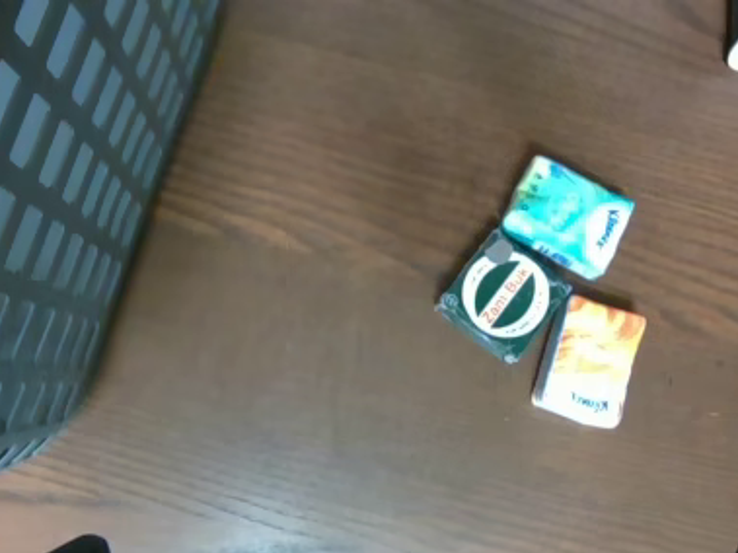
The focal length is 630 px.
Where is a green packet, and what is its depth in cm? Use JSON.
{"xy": [503, 298], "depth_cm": 40.0}
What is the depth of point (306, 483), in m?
0.407
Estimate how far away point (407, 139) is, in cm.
43.2
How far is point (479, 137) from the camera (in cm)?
43.6
